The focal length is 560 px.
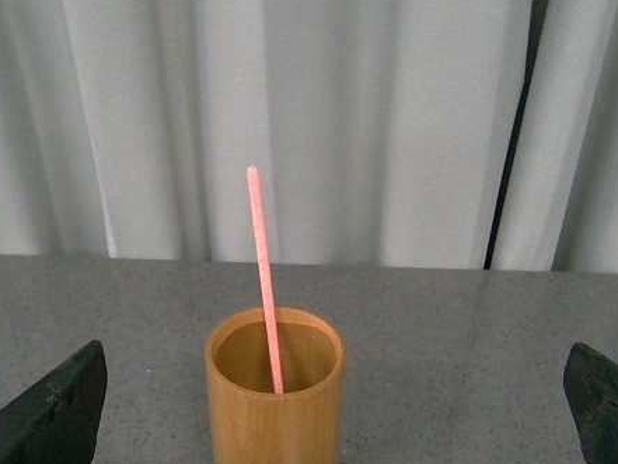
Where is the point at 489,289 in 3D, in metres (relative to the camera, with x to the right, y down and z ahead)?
(0.195, 0.062, 0.613)

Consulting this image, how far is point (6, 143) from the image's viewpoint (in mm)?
596

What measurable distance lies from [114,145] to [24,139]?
0.125 meters

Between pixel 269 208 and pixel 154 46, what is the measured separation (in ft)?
0.669

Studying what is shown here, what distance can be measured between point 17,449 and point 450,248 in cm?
60.0

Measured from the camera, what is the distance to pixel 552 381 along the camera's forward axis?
0.490 meters

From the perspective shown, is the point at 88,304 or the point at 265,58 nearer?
the point at 265,58

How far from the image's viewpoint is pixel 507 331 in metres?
0.551

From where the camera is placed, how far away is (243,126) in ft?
1.864

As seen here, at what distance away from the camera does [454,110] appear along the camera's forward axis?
553 millimetres

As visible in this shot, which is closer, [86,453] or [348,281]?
[86,453]

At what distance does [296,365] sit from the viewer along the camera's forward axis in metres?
0.367

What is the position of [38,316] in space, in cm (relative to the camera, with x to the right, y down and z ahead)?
(-27.7, 8.6, 55.6)

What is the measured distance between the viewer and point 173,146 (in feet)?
2.003

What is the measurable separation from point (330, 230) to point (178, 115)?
8.37 inches

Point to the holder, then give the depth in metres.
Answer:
[272, 429], 0.301 metres

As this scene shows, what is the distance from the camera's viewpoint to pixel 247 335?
35.1 cm
